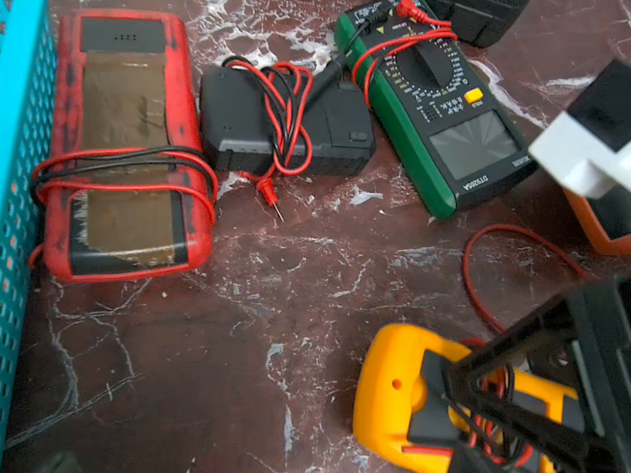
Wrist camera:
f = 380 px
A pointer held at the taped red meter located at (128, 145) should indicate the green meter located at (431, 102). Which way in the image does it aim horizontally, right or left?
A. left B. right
B
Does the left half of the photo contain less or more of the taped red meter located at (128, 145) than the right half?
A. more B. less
A
